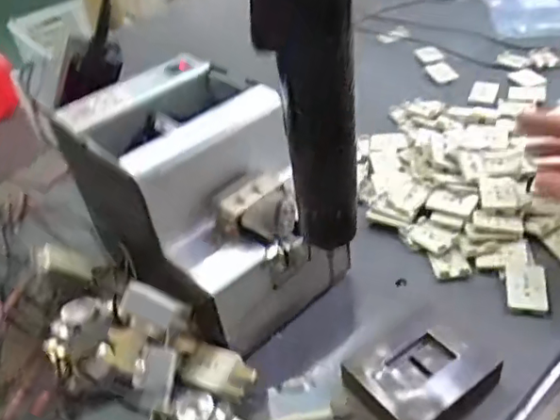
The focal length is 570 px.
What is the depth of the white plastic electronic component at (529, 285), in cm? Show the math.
Opposite edges: (527, 264), (527, 311)
Physical size ~ 3.5 cm
Apparent size = 311 - 264 = 47 px
Distance = focal length * physical size / apparent size = 570 * 3.5 / 47 = 42.4 cm
